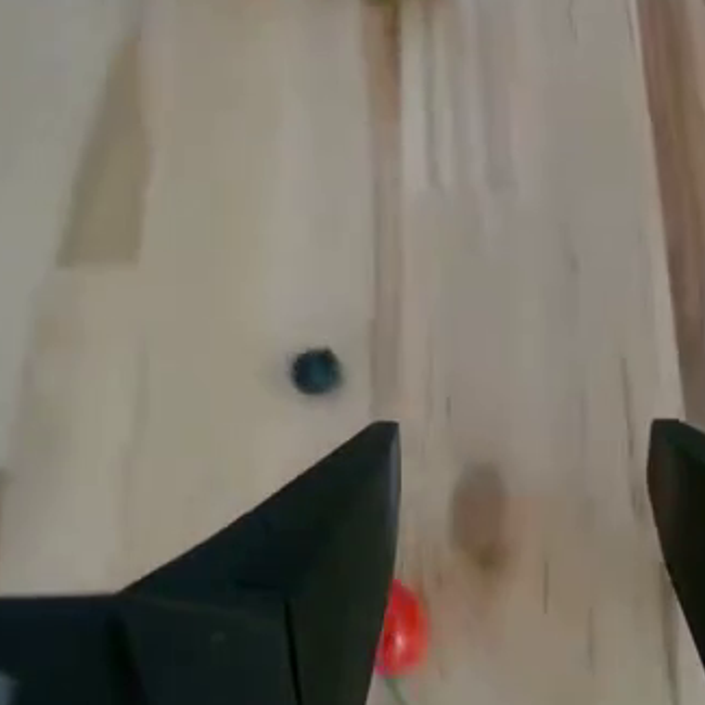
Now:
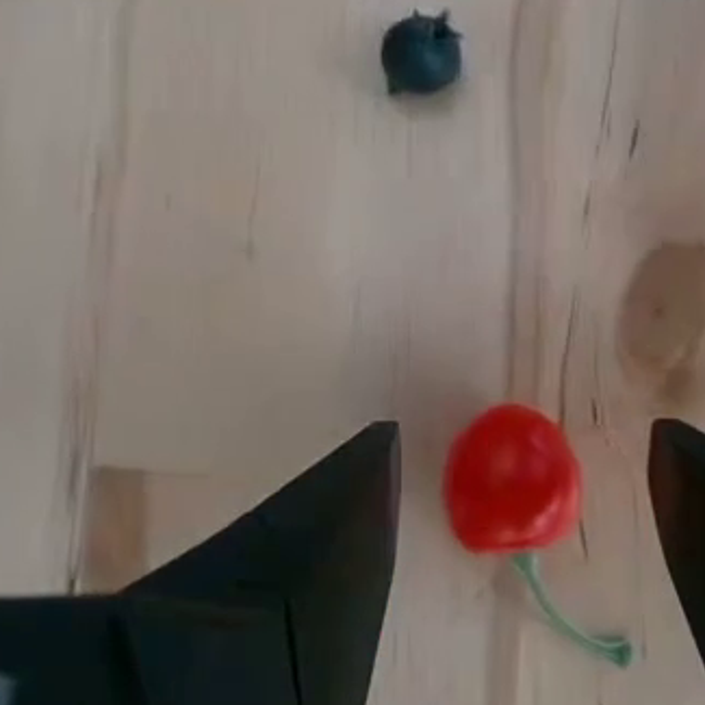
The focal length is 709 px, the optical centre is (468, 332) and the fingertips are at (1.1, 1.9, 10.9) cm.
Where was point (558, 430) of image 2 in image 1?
[418, 591]
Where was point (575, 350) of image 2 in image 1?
[424, 541]
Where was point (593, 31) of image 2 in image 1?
[417, 346]
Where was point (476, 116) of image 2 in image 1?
[353, 400]
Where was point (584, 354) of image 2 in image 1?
[429, 543]
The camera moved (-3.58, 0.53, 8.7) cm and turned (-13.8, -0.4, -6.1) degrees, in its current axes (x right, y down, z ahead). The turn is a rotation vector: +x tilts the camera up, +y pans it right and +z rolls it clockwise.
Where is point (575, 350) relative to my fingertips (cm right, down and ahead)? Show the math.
Match in image 1: (424, 541)
Lens distortion: small
With the camera's turn undone = (424, 541) rotated by (13.8, 0.4, 6.1) degrees = (418, 359)
Shift in x = 418 - 575 = -157 px
Pixels from centre = 418 - 468 = -50 px
Depth = (focal length * move right - pixels from centre * move ahead) / shift = (709 * (-3.58) - (-50) * 8.7) / (-157) = (-2538.22 - (-435)) / (-157) = -2103.22 / (-157) = 13.4 cm
Right of the camera = (x - centre x) * depth / focal length = (575 - 468) * 13.4 / 709 = 2.0 cm
Down from the camera = (y - centre y) * depth / focal length = (350 - 332) * 13.4 / 709 = 0.3 cm
Offset = (right, down, depth) - fingertips = (2.0, 0.3, 13.4) - (1.1, 1.9, 10.9) = (0.9, -1.6, 2.5) cm
Between the fingers? no
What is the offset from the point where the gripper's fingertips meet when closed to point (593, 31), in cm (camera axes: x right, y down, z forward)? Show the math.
Match in image 1: (417, 346)
Lens distortion: small
With the camera's turn undone = (417, 346) rotated by (13.8, 0.4, 6.1) degrees = (429, 168)
Shift in x = 429 - 593 = -164 px
Pixels from centre = 429 - 468 = -39 px
Depth = (focal length * move right - pixels from centre * move ahead) / shift = (709 * (-3.58) - (-39) * 8.7) / (-164) = (-2538.22 - (-339.3)) / (-164) = -2198.92 / (-164) = 13.4 cm
Right of the camera = (x - centre x) * depth / focal length = (593 - 468) * 13.4 / 709 = 2.4 cm
Down from the camera = (y - centre y) * depth / focal length = (31 - 332) * 13.4 / 709 = -5.7 cm
Offset = (right, down, depth) - fingertips = (2.4, -5.7, 13.4) - (1.1, 1.9, 10.9) = (1.3, -7.6, 2.5) cm
Between the fingers? no
